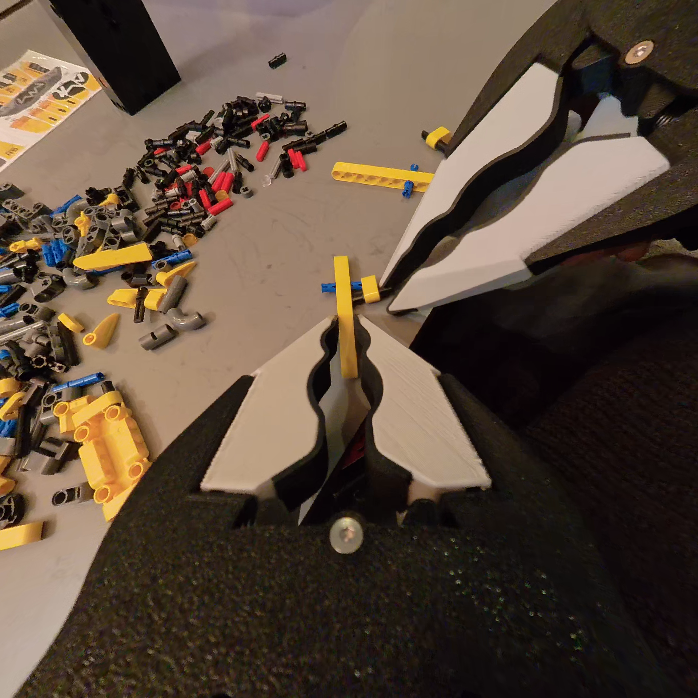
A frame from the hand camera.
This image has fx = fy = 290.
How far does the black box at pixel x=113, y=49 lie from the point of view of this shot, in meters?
0.214
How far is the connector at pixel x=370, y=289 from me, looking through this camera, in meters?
0.157
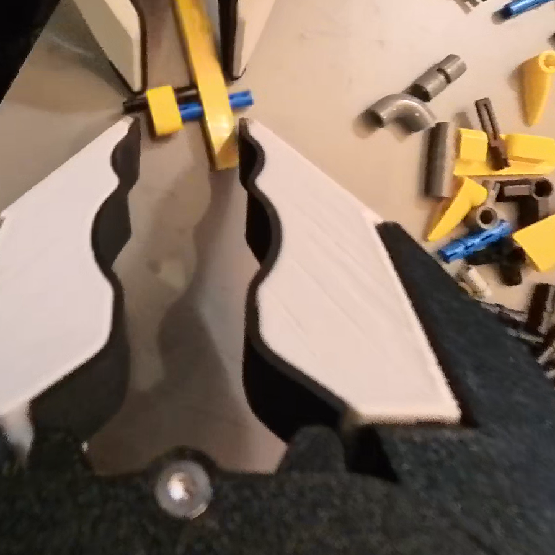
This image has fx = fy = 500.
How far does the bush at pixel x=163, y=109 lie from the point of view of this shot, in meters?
0.139
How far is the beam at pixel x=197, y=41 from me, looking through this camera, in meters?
0.140
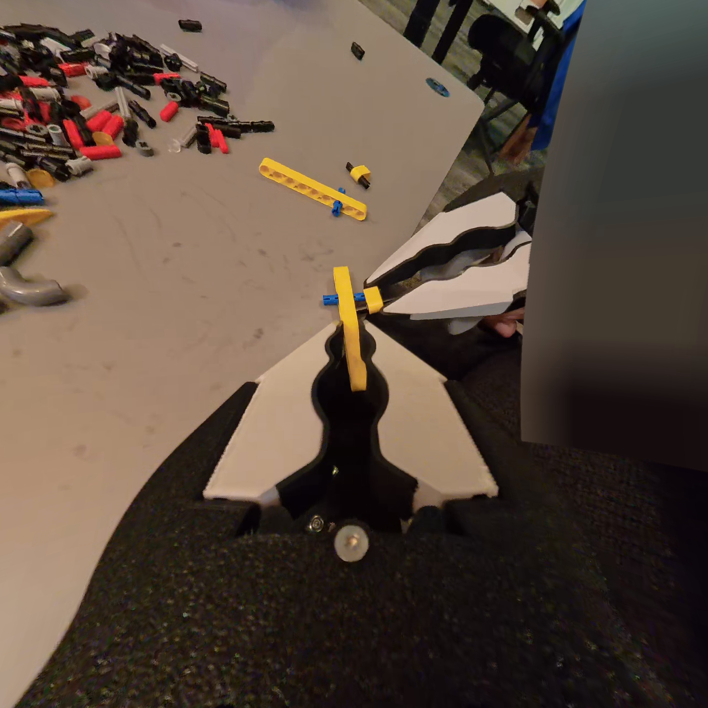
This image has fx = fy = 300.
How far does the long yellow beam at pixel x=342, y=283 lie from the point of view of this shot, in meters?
0.160
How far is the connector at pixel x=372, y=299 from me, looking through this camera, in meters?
0.158
